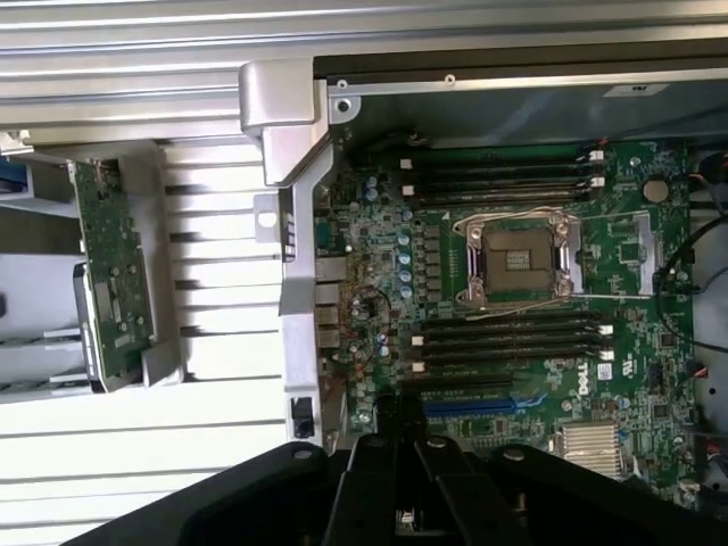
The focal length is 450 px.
nearest to cam (the spot at pixel column 168, row 447|the ram @ column 114, row 269) ... ram @ column 114, row 269
the processor socket @ column 518, row 256 distance to camera (metres) ... 0.356
the spot at pixel column 603, row 242 observed depth (metres) ... 0.357
lens-to-spot at pixel column 26, row 107 distance (metres) ... 0.371
the spot at pixel column 196, row 143 range from camera (metres) ... 0.371
